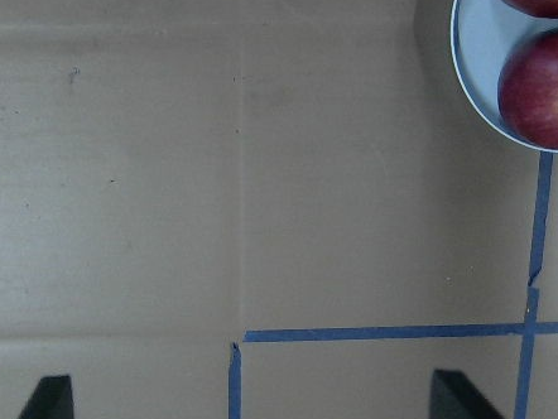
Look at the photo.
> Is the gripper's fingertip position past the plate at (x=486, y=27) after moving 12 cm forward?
no
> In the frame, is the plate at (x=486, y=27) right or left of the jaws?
right
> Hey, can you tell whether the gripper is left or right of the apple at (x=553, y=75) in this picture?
left
